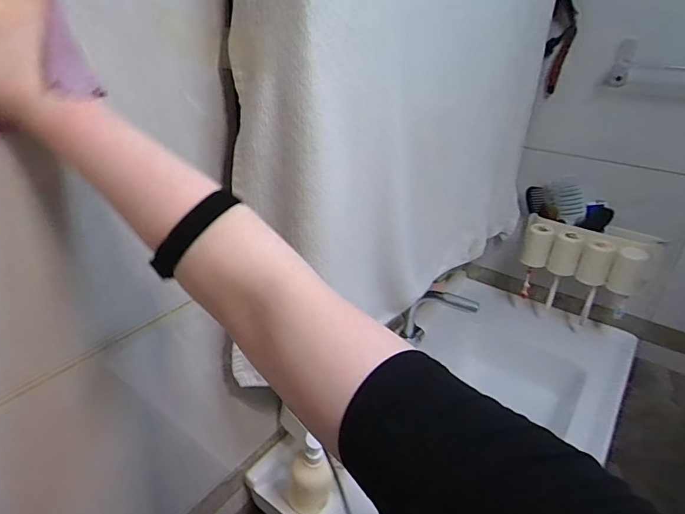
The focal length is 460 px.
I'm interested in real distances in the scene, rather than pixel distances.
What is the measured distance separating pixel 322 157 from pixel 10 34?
31.9 cm

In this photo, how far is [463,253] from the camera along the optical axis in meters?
1.093

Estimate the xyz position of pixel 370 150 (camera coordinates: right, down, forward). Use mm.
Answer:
(37, -146, 637)

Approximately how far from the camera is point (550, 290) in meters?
1.349

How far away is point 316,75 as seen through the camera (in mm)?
502

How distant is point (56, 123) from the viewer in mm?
328

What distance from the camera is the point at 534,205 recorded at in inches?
52.39

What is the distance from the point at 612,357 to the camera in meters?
1.349

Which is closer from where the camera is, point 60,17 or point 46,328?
point 60,17

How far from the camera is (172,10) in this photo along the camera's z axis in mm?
461

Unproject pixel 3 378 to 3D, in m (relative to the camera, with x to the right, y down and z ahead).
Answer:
(-0.351, 0.126, 0.444)

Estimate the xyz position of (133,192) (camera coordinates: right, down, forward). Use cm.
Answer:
(-15.9, -4.9, 33.5)

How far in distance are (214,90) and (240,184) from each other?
4.49 inches

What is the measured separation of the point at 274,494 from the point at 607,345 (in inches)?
39.31

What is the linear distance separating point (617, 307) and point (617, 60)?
23.46 inches

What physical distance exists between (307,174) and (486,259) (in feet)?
3.423

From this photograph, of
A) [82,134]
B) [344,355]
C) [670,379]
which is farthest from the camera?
[670,379]

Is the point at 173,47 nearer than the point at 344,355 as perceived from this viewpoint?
No

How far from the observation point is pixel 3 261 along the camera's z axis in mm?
400

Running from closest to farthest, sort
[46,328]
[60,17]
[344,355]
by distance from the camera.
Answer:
[344,355] < [60,17] < [46,328]

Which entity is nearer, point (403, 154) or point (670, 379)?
point (403, 154)

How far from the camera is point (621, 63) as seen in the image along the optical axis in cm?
106.9

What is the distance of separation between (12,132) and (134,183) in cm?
12.9
